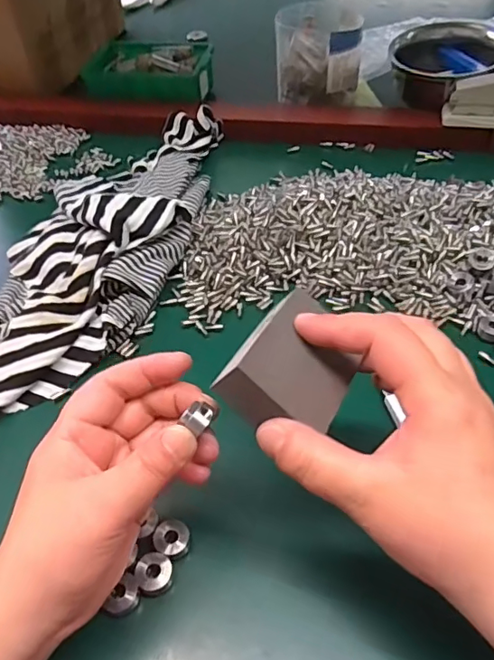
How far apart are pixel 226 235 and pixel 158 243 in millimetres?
59

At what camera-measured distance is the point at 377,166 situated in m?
0.559

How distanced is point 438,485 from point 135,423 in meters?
0.144

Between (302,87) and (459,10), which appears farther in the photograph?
(459,10)

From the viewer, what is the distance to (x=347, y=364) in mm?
260

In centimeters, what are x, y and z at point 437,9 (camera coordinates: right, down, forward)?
(30.1, -50.5, 85.1)

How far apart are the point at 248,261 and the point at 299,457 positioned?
0.847 feet

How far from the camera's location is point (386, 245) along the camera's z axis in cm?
44.1

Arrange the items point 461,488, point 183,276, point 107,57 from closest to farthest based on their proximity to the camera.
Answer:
point 461,488
point 183,276
point 107,57

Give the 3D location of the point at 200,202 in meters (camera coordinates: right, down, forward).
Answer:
(-0.046, -0.124, 0.517)

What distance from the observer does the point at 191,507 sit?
12.52 inches

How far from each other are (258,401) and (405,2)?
0.886 m

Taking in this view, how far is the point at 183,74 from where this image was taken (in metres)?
0.627

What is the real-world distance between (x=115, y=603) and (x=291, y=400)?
0.475 ft

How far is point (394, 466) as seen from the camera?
20.8 centimetres

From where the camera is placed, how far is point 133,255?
0.425 meters

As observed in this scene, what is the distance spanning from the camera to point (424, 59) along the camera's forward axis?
65.3 centimetres

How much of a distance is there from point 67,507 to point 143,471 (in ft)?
0.111

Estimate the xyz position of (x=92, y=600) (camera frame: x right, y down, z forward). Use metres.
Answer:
(-0.070, 0.122, 0.233)

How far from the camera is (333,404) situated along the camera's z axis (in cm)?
23.8

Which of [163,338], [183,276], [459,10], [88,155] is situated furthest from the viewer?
[459,10]

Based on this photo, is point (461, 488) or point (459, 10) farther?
point (459, 10)
